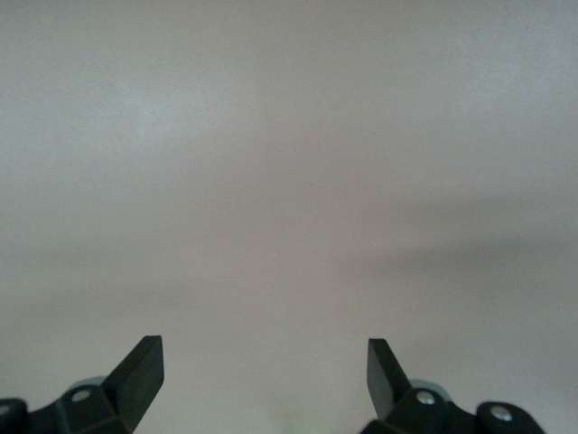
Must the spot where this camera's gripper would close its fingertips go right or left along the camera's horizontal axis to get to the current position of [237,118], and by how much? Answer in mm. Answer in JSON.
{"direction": "left", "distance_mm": 69}

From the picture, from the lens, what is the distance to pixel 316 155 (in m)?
0.53

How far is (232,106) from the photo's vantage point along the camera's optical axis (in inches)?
20.33

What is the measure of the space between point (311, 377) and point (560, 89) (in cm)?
58.5

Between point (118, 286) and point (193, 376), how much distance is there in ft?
0.68

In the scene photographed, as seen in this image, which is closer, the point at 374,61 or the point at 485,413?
the point at 485,413

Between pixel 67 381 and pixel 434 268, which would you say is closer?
pixel 434 268

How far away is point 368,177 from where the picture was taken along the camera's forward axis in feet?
1.73

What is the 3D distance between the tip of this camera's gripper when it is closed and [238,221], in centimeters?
40.0

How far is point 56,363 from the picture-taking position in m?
0.62

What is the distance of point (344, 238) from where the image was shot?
55.0cm

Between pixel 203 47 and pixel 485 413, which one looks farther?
pixel 203 47

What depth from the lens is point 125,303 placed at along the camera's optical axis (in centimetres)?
59.3

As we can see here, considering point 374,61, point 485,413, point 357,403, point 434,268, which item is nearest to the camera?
point 485,413

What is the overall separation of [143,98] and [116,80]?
46 millimetres

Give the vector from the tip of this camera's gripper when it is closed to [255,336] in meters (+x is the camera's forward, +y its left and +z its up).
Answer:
(0.430, 0.051, -0.142)

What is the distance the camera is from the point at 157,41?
1.643 ft

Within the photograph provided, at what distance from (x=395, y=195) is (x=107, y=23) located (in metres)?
0.49

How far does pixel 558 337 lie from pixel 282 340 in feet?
1.48

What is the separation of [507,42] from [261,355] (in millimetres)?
608

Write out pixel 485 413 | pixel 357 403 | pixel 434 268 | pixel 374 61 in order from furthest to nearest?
pixel 357 403
pixel 434 268
pixel 374 61
pixel 485 413

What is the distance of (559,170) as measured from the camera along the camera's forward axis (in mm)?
512

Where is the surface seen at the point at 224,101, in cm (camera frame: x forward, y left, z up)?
(51.6, 9.9, 17.2)

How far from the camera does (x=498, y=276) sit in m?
0.55

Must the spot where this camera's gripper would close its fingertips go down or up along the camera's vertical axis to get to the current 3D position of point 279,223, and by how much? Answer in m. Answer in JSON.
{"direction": "up", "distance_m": 0.051}

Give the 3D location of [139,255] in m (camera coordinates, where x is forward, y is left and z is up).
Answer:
(0.573, 0.250, -0.061)

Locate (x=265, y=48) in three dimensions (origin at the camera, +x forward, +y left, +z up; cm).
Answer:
(49.7, 3.7, 24.3)
